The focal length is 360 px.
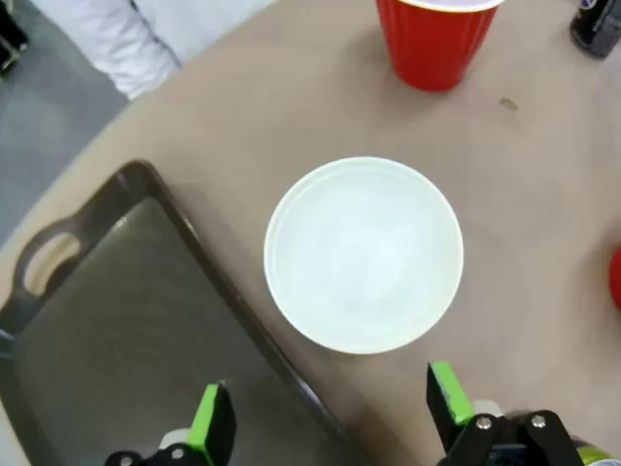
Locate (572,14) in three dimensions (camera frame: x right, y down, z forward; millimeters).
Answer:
(310, -260, 294)

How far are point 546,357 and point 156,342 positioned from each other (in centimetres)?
28.4

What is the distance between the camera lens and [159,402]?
0.731ft

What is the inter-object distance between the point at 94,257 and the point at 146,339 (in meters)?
0.080

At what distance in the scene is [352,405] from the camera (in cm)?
22.2

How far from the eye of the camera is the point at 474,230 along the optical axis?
0.805 ft

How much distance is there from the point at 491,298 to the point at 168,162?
0.263 m

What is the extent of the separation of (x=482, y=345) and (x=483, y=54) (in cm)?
25.0

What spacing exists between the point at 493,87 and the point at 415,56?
3.67 inches

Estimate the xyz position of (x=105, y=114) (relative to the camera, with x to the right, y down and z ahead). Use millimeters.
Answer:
(-770, -451, 1176)

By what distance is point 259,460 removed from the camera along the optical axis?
0.690ft

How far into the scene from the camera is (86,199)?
0.878 feet

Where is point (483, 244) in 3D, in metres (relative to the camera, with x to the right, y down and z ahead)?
(0.125, 0.007, 0.243)

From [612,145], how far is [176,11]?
48.7 cm

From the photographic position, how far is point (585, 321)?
223 millimetres

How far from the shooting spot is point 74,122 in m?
1.178

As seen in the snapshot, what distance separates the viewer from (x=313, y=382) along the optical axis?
0.227 meters

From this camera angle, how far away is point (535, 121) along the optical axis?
0.264m
